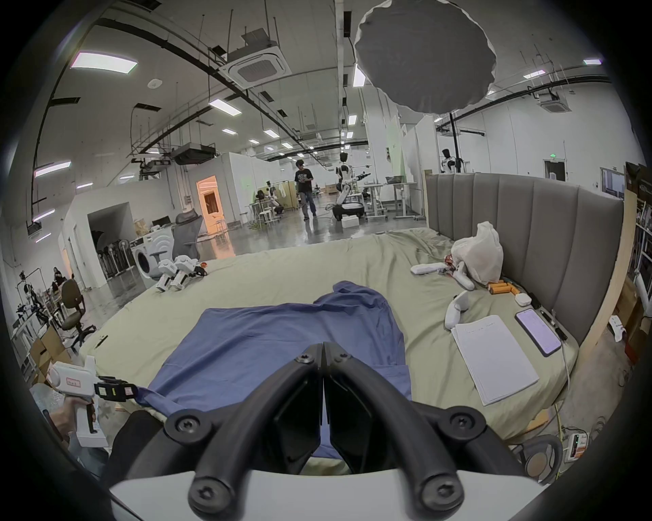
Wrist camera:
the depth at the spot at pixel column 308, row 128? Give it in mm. Roughly 6867 millimetres from the viewpoint.
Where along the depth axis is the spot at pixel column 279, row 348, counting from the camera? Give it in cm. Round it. Looks like 43 centimetres.
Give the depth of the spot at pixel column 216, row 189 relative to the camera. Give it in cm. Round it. Roughly 633 centimetres from the viewpoint.
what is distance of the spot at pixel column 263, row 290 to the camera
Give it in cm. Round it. Approximately 74 centimetres.
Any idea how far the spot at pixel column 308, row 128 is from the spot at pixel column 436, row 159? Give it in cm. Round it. About 668 centimetres, straight-line.
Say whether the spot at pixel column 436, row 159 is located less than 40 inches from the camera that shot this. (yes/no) No.
